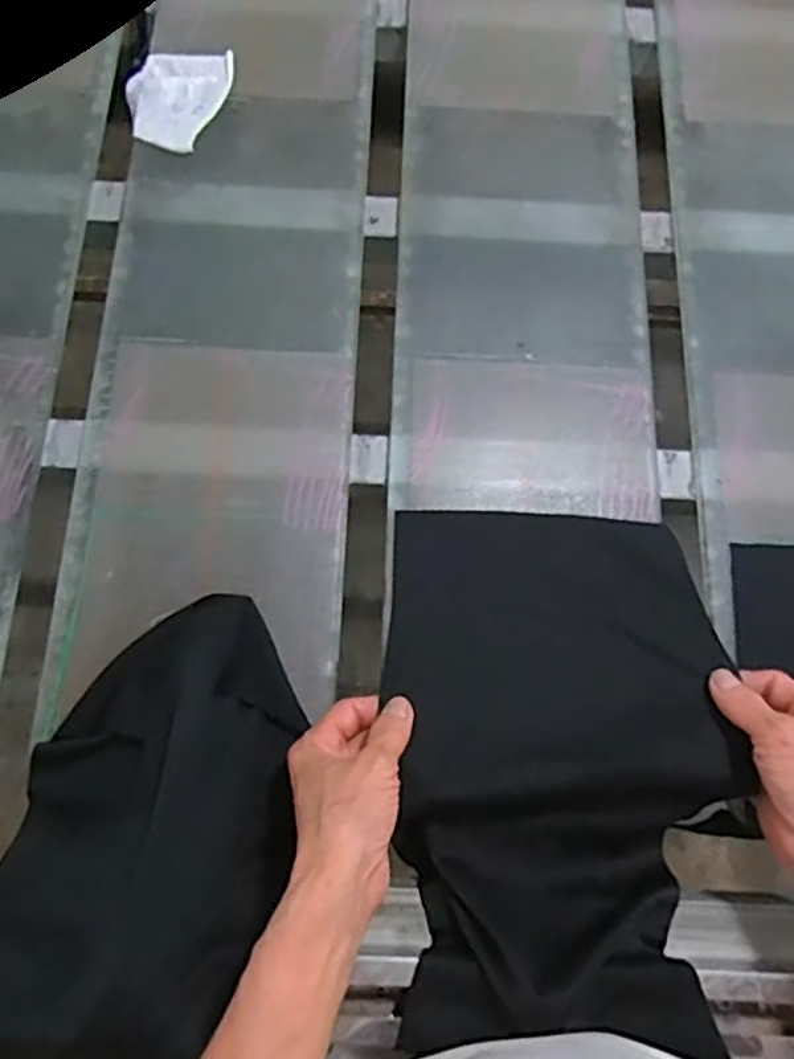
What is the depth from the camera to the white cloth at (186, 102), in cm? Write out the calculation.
Edge pixels: (124, 89), (232, 88)
Real size across the view ≈ 8.9 cm
Apparent size = √((232 − 124)² + (89 − 88)²) = 108 px
Focal length ≈ 750 px
Distance = focal length × real size / apparent size = 750 × 8.9 / 108 = 61.8 cm
